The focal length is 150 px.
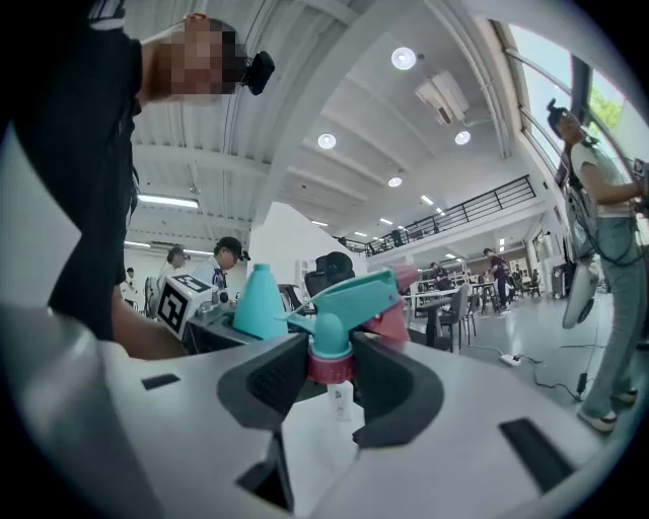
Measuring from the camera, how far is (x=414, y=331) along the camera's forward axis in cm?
116.7

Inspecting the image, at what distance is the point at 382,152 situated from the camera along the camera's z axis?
4.899m

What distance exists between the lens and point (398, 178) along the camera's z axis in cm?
511.3

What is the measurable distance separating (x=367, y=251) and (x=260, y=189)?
6.544 meters

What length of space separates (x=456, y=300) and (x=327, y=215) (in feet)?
23.582

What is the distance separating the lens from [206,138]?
50.40 inches

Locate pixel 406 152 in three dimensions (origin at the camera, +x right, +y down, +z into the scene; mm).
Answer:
(2893, -4042, 4792)

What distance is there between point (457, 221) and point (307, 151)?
19.539 feet

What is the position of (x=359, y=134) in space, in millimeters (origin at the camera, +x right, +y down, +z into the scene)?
(982, -4148, 4235)

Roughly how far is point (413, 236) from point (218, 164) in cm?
709.9

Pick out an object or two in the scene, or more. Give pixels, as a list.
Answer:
- bottle (258,301)

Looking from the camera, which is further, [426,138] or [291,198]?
[291,198]

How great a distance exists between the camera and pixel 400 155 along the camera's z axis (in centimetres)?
497.9

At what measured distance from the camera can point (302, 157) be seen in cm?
499.4

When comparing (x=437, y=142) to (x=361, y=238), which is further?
(x=361, y=238)

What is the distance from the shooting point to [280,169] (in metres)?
1.757

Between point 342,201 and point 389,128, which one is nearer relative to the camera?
point 389,128

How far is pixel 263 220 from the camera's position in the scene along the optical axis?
2.979 meters
